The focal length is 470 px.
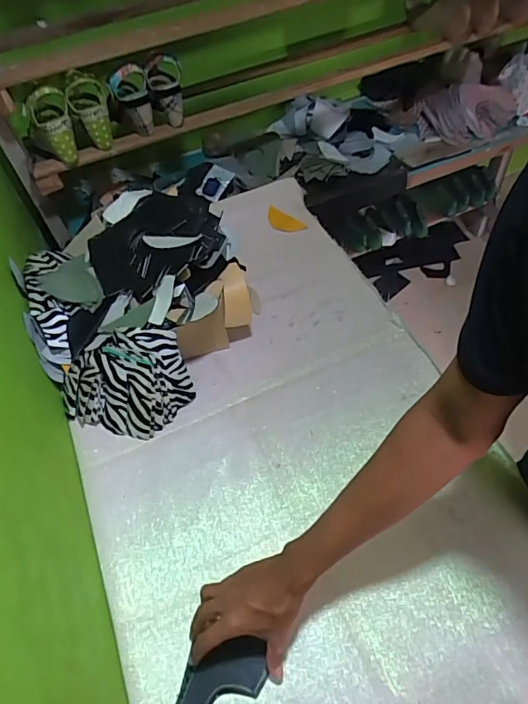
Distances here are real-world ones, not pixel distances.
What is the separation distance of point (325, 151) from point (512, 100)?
1.693ft

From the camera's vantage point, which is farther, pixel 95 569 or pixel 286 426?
pixel 286 426

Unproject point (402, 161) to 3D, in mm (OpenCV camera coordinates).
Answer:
(375, -514, 1283)

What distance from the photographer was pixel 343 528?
0.501 meters

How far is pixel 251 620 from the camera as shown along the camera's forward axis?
1.719 ft

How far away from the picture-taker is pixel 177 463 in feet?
2.428

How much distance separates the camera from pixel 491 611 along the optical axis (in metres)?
0.588

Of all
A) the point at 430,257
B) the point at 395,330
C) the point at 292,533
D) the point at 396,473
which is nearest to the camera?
the point at 396,473

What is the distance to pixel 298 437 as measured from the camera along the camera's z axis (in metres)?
0.755

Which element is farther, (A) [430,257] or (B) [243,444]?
(A) [430,257]

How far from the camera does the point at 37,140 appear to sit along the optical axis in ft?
3.467

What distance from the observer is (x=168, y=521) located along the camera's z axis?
27.14 inches

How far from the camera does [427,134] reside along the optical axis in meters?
1.330

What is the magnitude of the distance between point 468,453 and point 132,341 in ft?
1.650

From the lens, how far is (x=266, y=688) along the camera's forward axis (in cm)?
56.2

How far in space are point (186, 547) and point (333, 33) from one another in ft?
4.071

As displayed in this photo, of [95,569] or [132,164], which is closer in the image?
[95,569]

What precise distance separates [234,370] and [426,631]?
0.470 m

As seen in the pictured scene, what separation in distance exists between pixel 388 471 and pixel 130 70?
37.06 inches

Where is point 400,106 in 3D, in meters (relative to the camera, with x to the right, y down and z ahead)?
(0.411, -0.738, 1.422)

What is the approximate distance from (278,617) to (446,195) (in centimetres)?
152.6

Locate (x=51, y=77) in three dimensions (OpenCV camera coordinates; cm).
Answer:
(-42.9, -55.4, 95.7)

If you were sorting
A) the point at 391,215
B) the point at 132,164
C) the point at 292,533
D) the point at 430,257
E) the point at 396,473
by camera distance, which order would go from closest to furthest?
1. the point at 396,473
2. the point at 292,533
3. the point at 132,164
4. the point at 391,215
5. the point at 430,257
